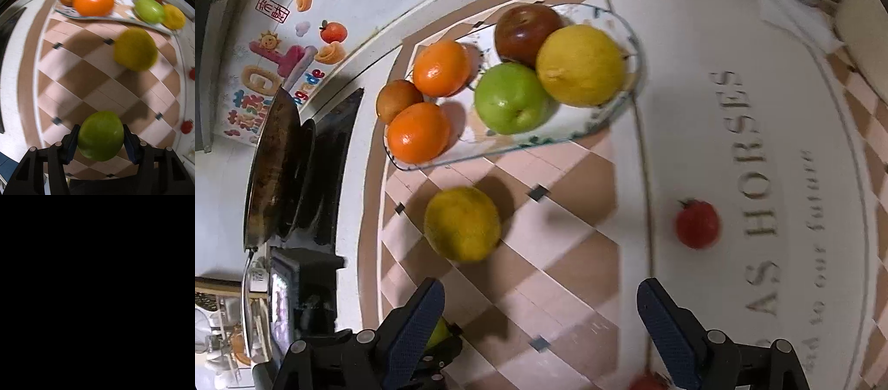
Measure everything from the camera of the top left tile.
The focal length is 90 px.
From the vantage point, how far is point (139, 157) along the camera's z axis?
5.8 cm

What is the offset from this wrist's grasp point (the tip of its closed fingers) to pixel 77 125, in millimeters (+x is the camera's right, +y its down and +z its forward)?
(-28, -7, -20)

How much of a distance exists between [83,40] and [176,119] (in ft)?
0.712

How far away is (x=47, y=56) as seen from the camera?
4.67 inches

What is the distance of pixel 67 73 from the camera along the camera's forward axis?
0.395 ft

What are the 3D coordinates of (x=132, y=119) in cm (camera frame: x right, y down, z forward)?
(5.0, 3.1, 12.4)

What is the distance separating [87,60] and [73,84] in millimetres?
39

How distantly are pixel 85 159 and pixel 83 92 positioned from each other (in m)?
0.109

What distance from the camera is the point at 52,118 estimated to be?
0.123 metres

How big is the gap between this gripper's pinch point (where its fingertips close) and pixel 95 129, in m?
0.043

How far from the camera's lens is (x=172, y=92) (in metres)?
0.124

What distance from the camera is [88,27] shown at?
0.117 meters

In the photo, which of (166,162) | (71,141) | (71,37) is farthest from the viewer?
(71,37)

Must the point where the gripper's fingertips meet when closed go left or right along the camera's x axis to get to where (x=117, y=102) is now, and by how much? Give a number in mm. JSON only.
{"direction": "right", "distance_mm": 24}

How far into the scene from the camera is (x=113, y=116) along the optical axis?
97 millimetres

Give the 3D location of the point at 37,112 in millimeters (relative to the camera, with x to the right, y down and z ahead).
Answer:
(-94, 22, 122)

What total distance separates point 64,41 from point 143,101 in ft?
0.496

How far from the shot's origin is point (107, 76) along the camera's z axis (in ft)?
0.399

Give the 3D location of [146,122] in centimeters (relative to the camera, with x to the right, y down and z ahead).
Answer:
(7.6, 3.8, 12.5)

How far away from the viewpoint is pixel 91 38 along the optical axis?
0.119 m

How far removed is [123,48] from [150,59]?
3.0 centimetres

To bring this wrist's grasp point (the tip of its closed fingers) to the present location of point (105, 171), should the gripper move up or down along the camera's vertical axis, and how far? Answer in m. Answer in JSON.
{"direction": "down", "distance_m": 0.094}

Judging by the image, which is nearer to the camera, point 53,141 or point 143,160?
point 143,160

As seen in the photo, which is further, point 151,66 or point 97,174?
point 97,174

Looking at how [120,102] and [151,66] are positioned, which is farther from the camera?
[120,102]

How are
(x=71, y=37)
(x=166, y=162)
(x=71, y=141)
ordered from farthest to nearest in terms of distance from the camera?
1. (x=71, y=37)
2. (x=71, y=141)
3. (x=166, y=162)

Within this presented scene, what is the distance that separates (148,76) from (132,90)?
0.036 meters
